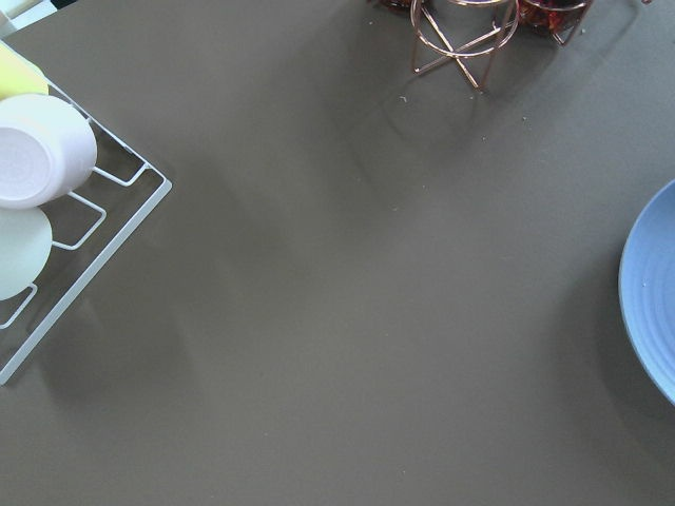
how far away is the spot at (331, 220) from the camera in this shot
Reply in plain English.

The picture puts the spot at (331, 220) at a depth of 421 mm.

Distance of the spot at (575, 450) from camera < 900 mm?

Yep.

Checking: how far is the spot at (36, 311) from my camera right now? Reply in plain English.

From the viewpoint of this photo, the spot at (36, 311) is 424 mm away.

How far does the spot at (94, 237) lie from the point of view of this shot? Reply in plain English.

From where the picture was taken, the spot at (94, 237) is about 434 mm away.

